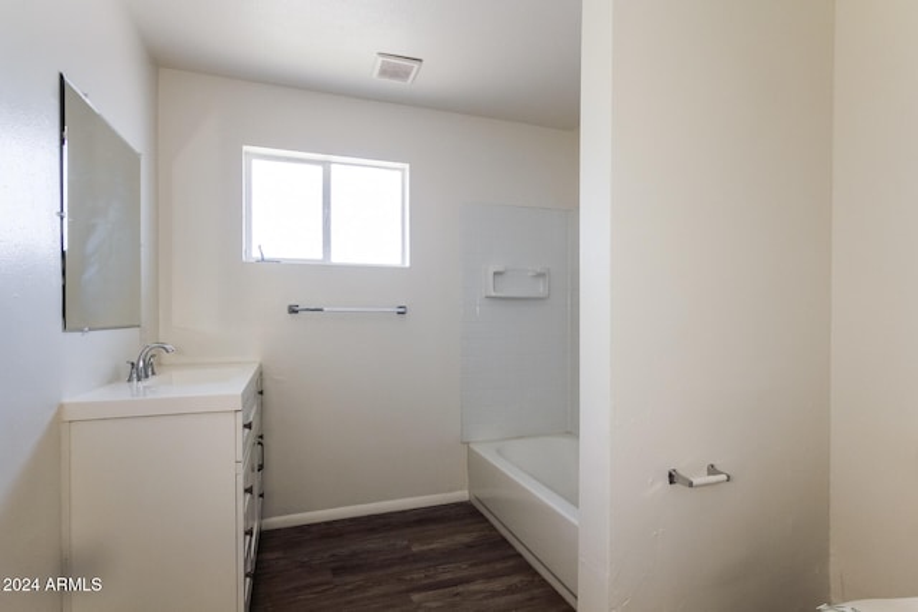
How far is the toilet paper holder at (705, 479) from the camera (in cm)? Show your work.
Edges: (668, 482), (730, 474)
Physical span ~ 18.9 cm
Span in the image = sqrt((730 - 668)**2 + (482 - 474)**2) = 63 px
Focal length ~ 440 px
Distance = focal length * physical span / span in the image = 440 * 18.9 / 63 = 132.0 cm
